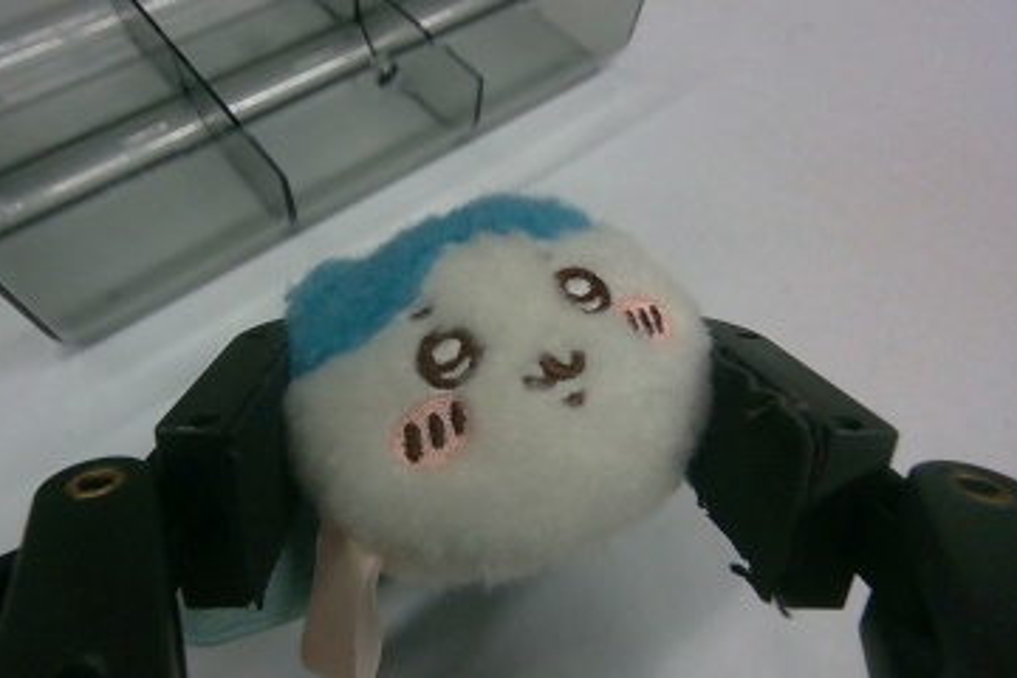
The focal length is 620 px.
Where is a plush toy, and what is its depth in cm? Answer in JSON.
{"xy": [498, 391], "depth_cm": 6.5}
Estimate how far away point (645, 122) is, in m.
0.189
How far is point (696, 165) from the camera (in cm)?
18.1
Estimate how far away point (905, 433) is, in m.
0.139
